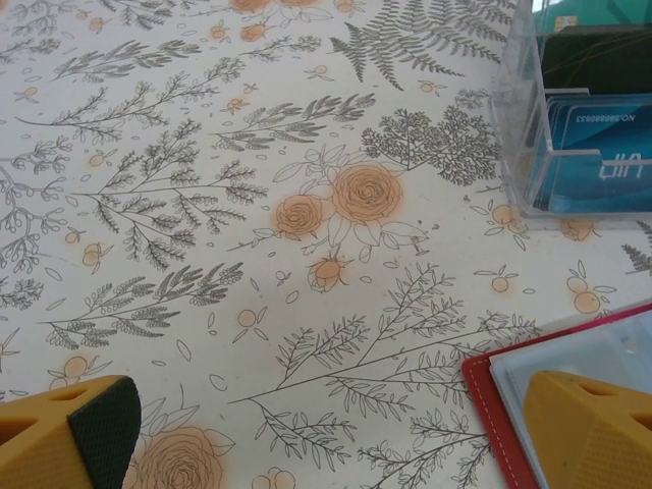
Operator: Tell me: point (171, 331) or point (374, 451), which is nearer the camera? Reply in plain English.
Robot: Out of point (171, 331) and point (374, 451), closest to the camera is point (374, 451).
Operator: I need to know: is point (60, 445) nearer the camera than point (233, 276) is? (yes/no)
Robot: yes
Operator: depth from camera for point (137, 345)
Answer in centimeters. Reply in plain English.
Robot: By my estimate, point (137, 345) is 20.6 centimeters from the camera.
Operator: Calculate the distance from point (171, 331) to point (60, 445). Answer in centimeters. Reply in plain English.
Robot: A straight line from point (171, 331) to point (60, 445) would be 14.3 centimeters long.
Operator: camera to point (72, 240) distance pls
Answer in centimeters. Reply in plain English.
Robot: The camera is separated from point (72, 240) by 23.4 centimeters.
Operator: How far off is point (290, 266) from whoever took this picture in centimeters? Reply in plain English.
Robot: From the lens, point (290, 266) is about 21.9 centimeters away.
